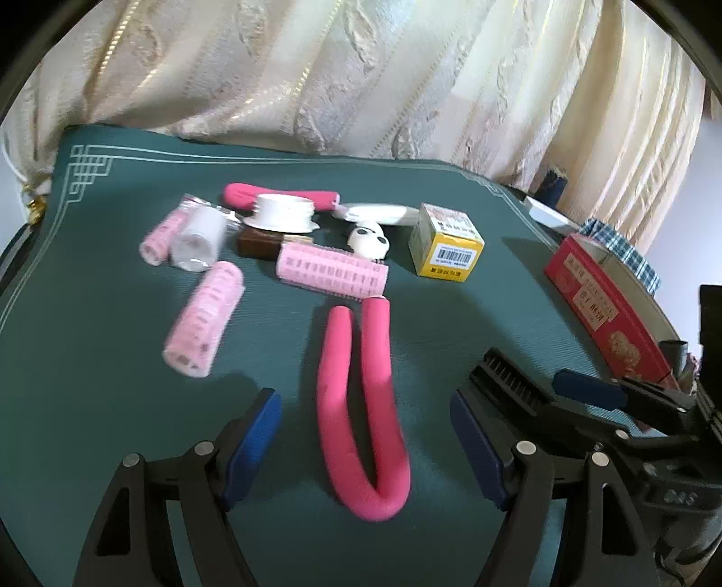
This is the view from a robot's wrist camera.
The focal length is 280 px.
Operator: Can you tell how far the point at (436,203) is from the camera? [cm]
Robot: 34.1cm.
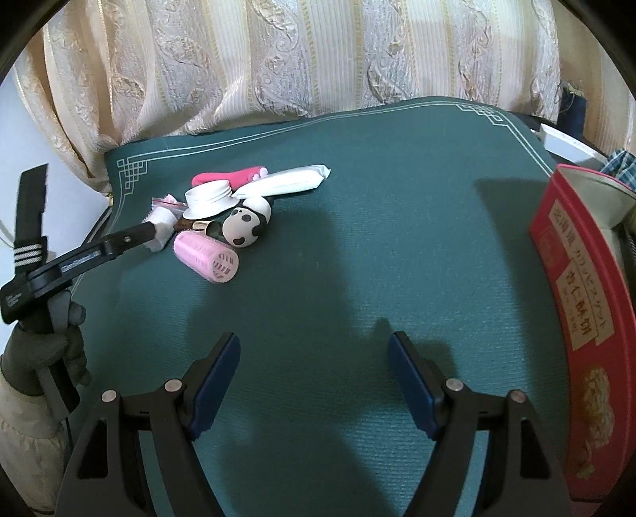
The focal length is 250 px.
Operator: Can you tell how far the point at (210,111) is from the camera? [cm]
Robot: 33.9cm.
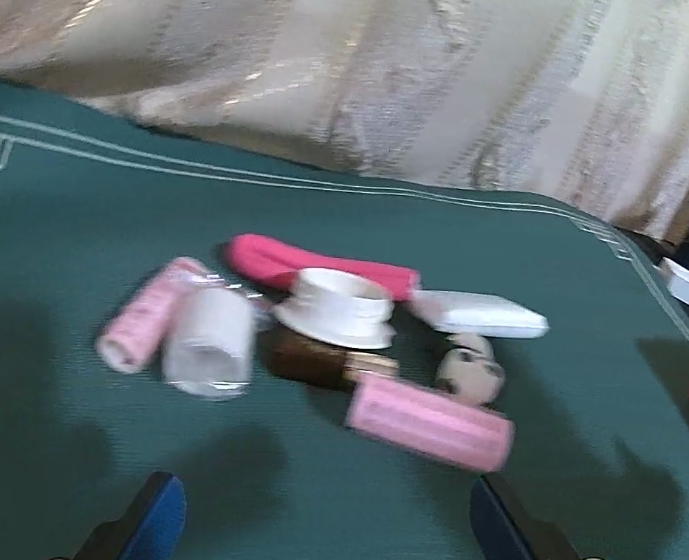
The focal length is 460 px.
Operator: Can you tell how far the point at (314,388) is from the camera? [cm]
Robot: 21.8cm.
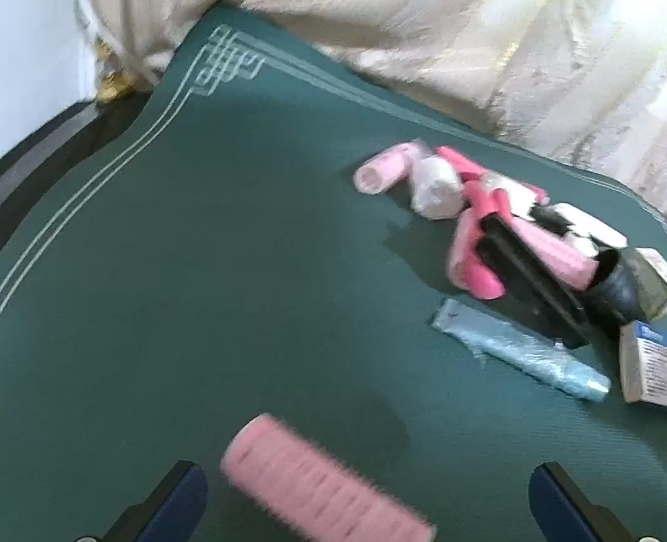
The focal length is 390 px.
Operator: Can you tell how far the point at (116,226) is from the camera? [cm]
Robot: 22.8cm.
